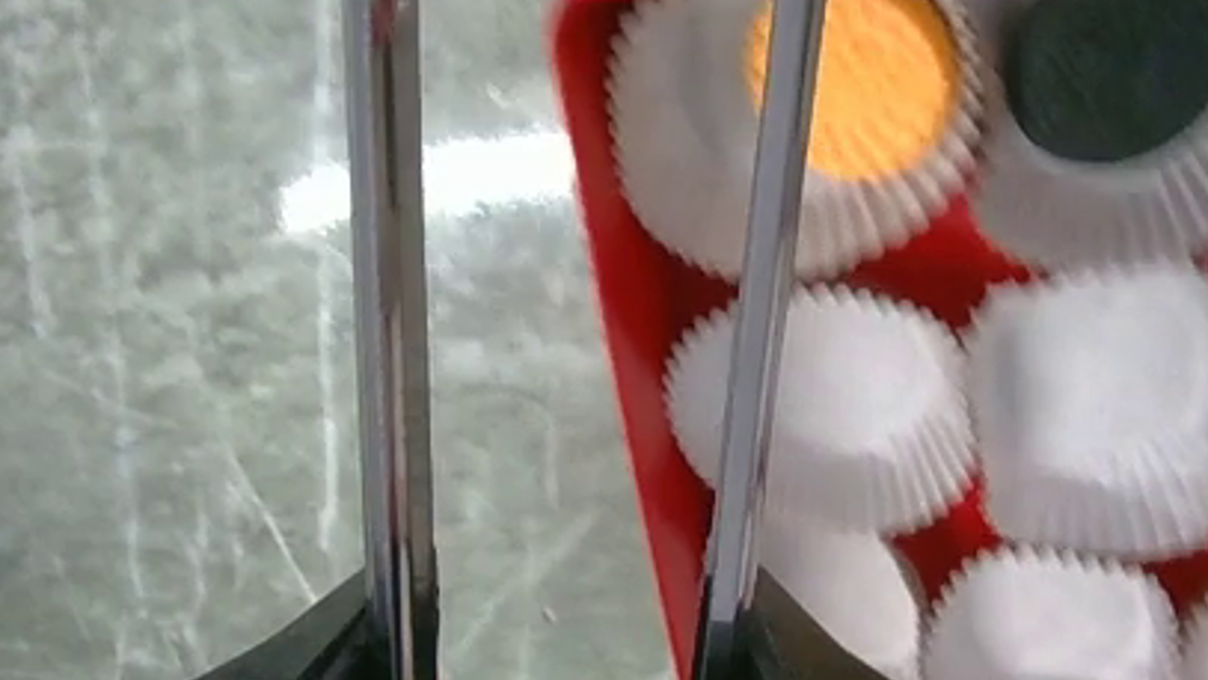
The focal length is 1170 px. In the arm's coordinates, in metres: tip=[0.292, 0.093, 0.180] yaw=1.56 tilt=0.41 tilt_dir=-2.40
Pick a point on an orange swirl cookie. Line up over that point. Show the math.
Orange swirl cookie: at (888, 51)
Where the gripper would land: (793, 133)
Offset right in the picture ~ 0.023 m
Offset up in the picture ~ 0.028 m
Picture right, in the arm's axes = (cos(yaw), sin(yaw)) = (cos(1.56), sin(1.56)) = (0.011, 1.000)
Picture up, in the arm's axes = (-sin(yaw), cos(yaw)) = (-1.000, 0.011)
Move = offset right * picture right + offset up * picture up = 0.023 * (0.011, 1.000) + 0.028 * (-1.000, 0.011) = (-0.028, 0.023) m
Target = tip + move = (0.292, 0.093) + (-0.028, 0.023) = (0.264, 0.116) m
Length of the move = sqrt((-0.028)**2 + 0.023**2) = 0.036 m
Lined up before the move (within 0.02 m)? 0.036 >= 0.02, so no
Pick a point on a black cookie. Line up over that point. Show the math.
Black cookie: at (1132, 43)
Where the gripper would land: (793, 133)
Offset right in the picture ~ 0.071 m
Offset up in the picture ~ 0.031 m
Picture right, in the arm's axes = (cos(yaw), sin(yaw)) = (cos(1.56), sin(1.56)) = (0.011, 1.000)
Picture up, in the arm's axes = (-sin(yaw), cos(yaw)) = (-1.000, 0.011)
Move = offset right * picture right + offset up * picture up = 0.071 * (0.011, 1.000) + 0.031 * (-1.000, 0.011) = (-0.030, 0.071) m
Target = tip + move = (0.292, 0.093) + (-0.030, 0.071) = (0.262, 0.164) m
Length of the move = sqrt((-0.030)**2 + 0.071**2) = 0.077 m
Lined up before the move (within 0.02 m)? 0.077 >= 0.02, so no
